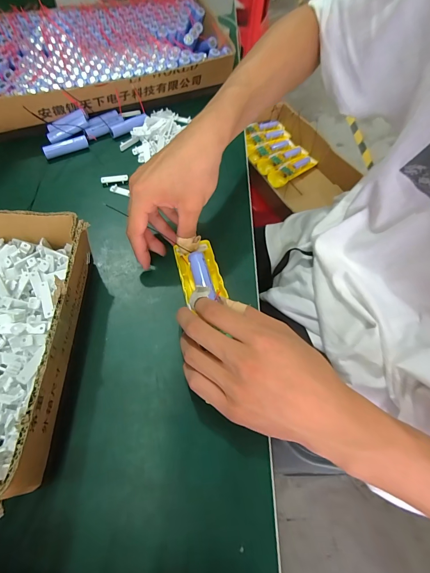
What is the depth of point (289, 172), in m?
0.809
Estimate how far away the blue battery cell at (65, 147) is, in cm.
44.6
